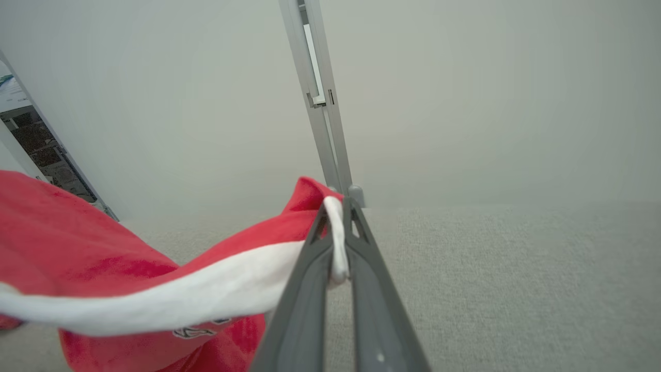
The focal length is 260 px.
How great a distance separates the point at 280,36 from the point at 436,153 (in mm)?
449

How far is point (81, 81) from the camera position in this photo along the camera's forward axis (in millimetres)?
737

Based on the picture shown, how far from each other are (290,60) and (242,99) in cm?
16.8

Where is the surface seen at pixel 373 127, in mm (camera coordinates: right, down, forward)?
(105, -137, 619)

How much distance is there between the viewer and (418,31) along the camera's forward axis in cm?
49.9

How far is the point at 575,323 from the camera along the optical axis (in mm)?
190

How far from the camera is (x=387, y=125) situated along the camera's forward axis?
1.993 ft

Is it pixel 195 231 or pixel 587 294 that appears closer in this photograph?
pixel 587 294

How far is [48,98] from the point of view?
79.7cm

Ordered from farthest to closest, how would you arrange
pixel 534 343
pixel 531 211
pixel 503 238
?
pixel 531 211
pixel 503 238
pixel 534 343

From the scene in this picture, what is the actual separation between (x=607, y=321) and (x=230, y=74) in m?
0.75

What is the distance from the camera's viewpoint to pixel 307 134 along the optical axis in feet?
2.19

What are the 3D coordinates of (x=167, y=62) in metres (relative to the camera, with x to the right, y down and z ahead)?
(-0.423, -0.317, 0.651)

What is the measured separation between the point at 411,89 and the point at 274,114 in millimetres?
339

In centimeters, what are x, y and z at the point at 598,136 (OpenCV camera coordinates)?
(56.7, -10.2, 51.4)

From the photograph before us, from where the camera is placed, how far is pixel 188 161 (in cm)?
80.3

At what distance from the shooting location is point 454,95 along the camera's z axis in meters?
0.54

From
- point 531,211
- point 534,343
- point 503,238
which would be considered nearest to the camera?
point 534,343

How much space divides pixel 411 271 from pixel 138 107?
866mm

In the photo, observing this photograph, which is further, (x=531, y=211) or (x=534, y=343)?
(x=531, y=211)

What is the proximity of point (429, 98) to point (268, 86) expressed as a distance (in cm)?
37.8

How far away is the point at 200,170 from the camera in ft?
2.65

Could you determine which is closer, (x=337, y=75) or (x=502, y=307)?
(x=502, y=307)
